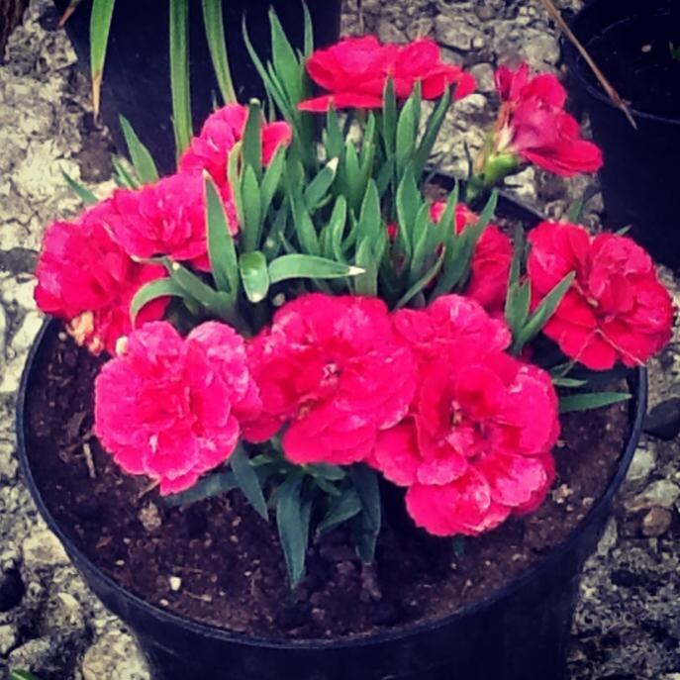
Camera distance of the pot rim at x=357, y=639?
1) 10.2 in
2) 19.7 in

2)

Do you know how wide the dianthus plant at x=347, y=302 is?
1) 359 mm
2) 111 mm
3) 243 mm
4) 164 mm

4)

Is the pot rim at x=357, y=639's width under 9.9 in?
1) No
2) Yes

2)

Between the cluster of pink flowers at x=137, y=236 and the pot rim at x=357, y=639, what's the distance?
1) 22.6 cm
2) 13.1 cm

2)

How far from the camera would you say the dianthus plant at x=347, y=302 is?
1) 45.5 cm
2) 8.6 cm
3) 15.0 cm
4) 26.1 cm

1)

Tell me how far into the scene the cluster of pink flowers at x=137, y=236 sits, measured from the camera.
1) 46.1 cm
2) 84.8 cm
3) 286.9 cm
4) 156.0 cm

1)

